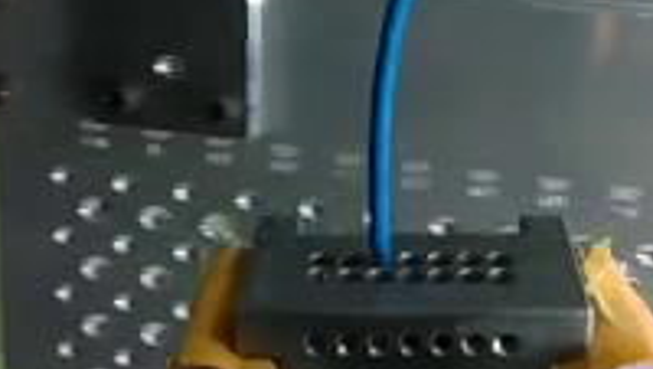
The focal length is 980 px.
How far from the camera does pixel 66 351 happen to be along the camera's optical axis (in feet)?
1.10

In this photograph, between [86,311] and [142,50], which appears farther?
[86,311]

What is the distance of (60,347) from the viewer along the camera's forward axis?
33.5cm

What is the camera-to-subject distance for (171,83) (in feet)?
0.95

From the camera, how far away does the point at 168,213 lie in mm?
310

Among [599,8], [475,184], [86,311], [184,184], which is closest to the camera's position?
[599,8]

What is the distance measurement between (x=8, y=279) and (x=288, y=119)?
0.11 meters

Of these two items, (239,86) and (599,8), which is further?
(239,86)

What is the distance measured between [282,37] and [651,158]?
110mm

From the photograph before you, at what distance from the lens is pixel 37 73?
0.30m

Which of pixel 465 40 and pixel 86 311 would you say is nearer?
pixel 465 40

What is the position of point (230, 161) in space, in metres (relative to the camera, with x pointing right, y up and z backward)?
(-0.029, 0.007, -0.299)

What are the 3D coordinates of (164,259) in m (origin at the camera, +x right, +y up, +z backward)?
(-0.051, -0.024, -0.315)

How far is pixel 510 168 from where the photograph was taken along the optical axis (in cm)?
27.8

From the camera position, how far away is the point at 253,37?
0.924 ft

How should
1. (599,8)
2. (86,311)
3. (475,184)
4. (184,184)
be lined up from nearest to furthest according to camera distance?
(599,8), (475,184), (184,184), (86,311)

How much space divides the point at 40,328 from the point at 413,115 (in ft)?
0.48

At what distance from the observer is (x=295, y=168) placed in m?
0.29

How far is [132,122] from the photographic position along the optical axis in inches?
11.68

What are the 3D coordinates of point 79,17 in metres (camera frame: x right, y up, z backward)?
(-0.073, 0.049, -0.295)

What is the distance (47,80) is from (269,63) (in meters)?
0.07

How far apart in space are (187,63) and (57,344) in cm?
11.1

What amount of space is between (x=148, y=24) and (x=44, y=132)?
5.2cm
